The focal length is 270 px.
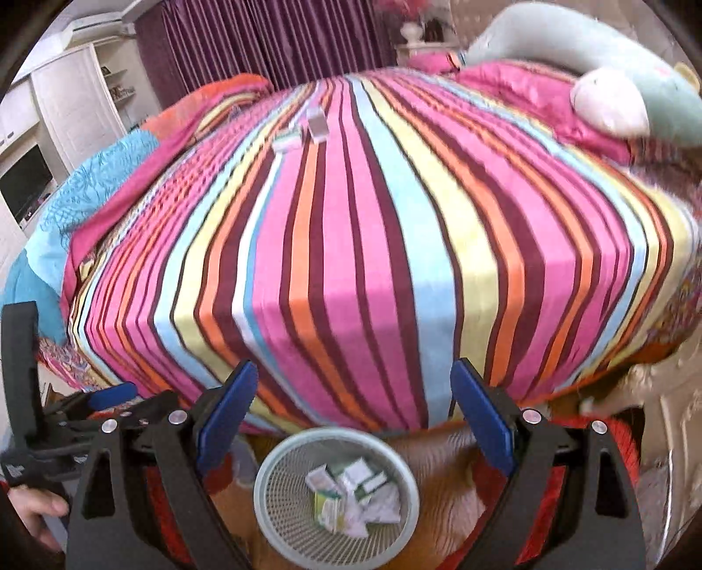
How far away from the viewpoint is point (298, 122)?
0.501 m

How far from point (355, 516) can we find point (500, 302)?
44.2cm

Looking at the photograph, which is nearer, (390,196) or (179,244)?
(390,196)

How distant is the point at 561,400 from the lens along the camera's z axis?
17.64 inches

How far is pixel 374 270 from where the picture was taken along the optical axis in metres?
0.203

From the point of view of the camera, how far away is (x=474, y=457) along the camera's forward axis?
456mm

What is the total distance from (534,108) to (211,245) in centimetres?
63.2

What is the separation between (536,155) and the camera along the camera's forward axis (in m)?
0.259

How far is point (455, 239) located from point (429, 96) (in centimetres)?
52.8

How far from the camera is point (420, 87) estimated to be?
584mm

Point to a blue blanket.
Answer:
(88, 197)

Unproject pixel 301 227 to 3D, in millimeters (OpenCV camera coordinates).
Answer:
(-50, -57, 242)

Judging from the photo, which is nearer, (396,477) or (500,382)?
(500,382)

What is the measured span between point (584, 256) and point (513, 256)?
0.250 ft

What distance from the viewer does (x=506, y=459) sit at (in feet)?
0.186

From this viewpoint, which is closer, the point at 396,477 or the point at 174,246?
the point at 174,246

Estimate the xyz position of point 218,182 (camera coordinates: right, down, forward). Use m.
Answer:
(-0.229, -0.179, 0.383)

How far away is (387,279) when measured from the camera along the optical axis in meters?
0.197
